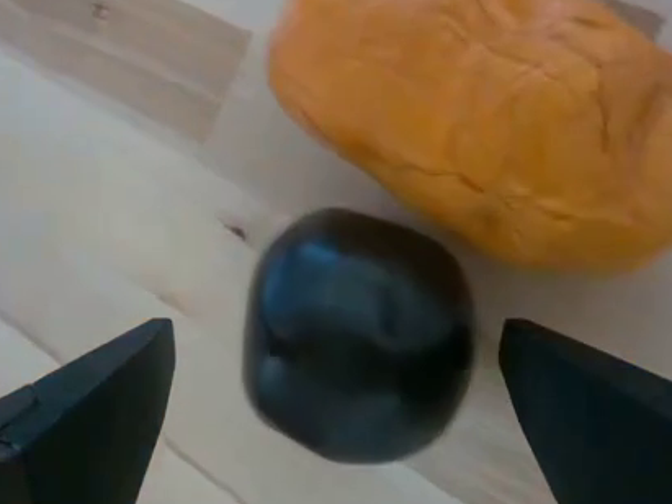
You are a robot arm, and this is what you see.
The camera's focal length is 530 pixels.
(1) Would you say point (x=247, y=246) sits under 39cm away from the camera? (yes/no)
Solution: yes
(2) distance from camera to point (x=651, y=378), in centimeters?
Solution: 8.1cm
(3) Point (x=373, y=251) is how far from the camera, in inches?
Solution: 4.2in
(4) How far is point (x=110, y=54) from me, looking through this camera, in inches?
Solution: 6.8in
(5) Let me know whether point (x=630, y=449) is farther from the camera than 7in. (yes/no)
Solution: no
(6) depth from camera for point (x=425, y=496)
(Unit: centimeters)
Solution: 14.8cm
